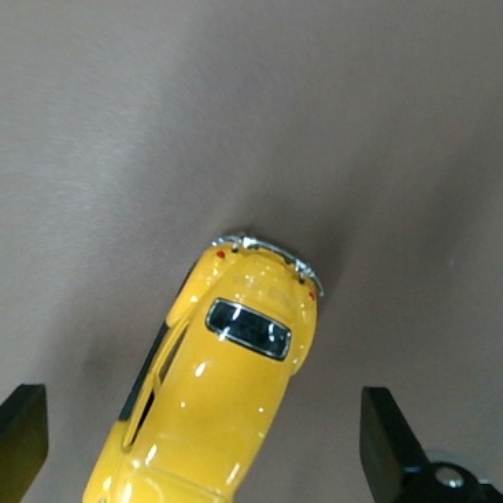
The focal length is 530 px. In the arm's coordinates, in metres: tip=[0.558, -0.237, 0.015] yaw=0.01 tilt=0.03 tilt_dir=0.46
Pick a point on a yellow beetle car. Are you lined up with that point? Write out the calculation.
Yellow beetle car: pixel (217, 405)
Going straight down, the gripper lands at: (206, 398)
Offset right in the image: about 0.004 m
Offset up in the image: about 0.007 m
Image right, in the arm's axes = (cos(yaw), sin(yaw)) = (cos(0.01), sin(0.01)) = (1.000, 0.010)
Image up, in the arm's axes = (-sin(yaw), cos(yaw)) = (-0.010, 1.000)
Move = offset right * image right + offset up * image up = 0.004 * (1.000, 0.010) + 0.007 * (-0.010, 1.000) = (0.004, 0.007) m
Target = tip + move = (0.558, -0.237) + (0.004, 0.007) = (0.562, -0.230) m
Distance to move = sqrt(0.004^2 + 0.007^2) = 0.008 m
Lined up (within 0.02 m)? 0.008 < 0.02, so yes
